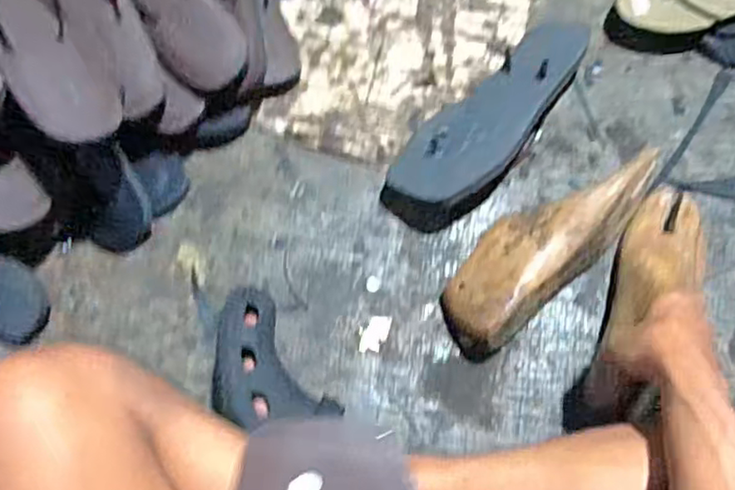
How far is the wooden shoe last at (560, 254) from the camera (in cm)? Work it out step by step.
Edges: (452, 339), (656, 149)
Real size ≈ 26.5 cm
Size in pixels = √((656 - 452)² + (339 - 149)²) = 279 px
Focal length ≈ 630 px
Distance from the camera = focal length · real size / size in pixels = 630 · 26.5 / 279 = 59.8 cm
